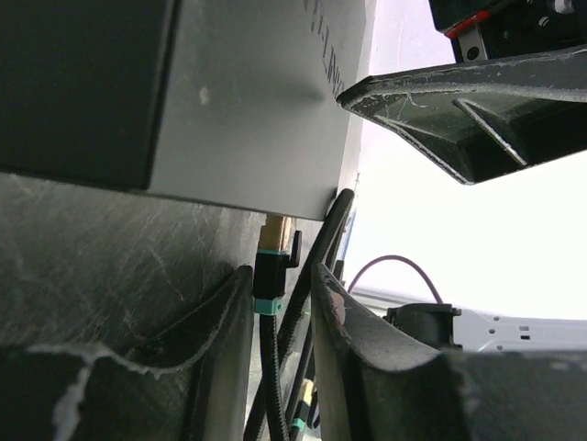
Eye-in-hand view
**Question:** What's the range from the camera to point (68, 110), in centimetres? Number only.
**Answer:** 4.2

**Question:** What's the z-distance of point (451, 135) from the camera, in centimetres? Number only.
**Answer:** 16.0

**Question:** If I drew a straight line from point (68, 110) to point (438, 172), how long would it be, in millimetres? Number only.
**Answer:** 673

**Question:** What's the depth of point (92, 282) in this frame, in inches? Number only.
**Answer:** 2.8

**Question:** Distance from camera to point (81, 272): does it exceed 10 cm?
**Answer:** No

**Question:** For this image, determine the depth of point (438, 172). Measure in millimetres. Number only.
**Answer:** 658

